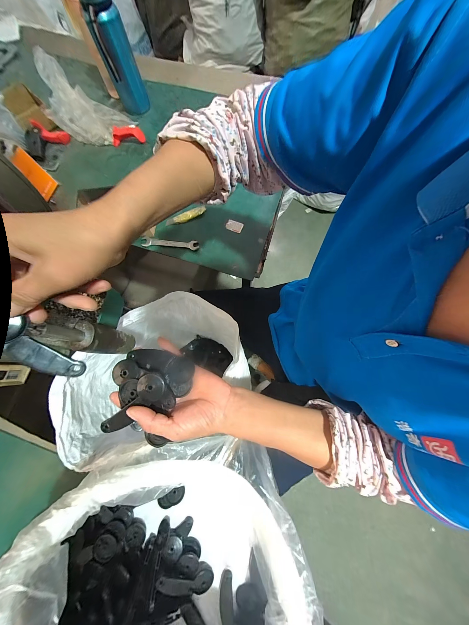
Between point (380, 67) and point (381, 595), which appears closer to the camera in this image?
point (380, 67)

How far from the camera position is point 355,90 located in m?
0.155

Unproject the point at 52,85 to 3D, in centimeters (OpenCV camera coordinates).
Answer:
(-42.9, -53.6, 47.1)

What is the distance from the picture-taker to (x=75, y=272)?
15.6 cm

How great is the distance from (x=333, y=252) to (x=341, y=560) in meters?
1.228

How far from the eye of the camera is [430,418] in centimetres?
17.6

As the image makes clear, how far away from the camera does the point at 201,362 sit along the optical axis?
2.704 feet

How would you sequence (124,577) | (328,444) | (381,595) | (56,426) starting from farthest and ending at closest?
(381,595) > (56,426) > (124,577) > (328,444)

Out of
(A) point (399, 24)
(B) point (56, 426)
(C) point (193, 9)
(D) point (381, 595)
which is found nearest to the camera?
(A) point (399, 24)

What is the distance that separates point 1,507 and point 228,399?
44.0 cm

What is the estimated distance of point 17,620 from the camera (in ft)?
0.593

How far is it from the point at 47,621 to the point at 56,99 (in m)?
0.904

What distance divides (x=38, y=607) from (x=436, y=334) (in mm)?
444

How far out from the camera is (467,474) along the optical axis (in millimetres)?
163

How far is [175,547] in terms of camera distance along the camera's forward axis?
313 mm

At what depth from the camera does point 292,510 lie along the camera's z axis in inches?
35.65

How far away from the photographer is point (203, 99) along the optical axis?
67.0 centimetres

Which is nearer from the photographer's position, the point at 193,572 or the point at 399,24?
the point at 399,24

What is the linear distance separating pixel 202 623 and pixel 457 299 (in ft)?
1.768

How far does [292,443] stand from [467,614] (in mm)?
1219

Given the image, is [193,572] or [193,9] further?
[193,9]

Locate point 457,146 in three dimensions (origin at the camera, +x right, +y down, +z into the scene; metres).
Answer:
(0.143, -0.106, 0.128)

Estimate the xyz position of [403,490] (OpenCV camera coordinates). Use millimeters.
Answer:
(179, 188, 210)
